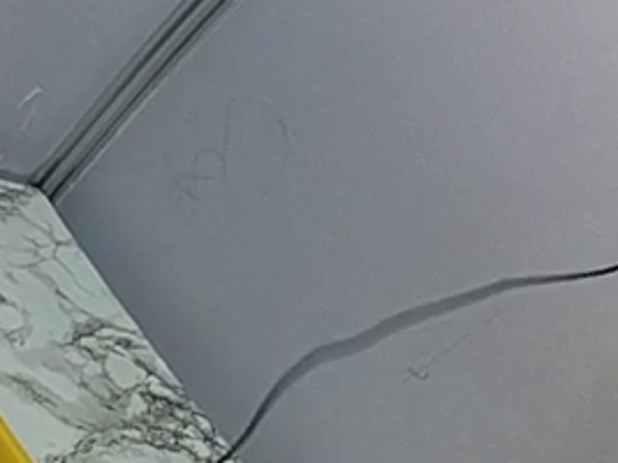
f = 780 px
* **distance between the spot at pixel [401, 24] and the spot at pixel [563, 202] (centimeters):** 24
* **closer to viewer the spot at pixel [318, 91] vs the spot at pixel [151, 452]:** spot at pixel [151, 452]
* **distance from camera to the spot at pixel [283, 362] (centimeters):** 77
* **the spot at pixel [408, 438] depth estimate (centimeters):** 72
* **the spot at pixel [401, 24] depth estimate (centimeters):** 77
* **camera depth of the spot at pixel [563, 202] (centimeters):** 69
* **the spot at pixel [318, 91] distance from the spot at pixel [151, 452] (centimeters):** 40
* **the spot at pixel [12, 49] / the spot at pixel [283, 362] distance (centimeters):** 41
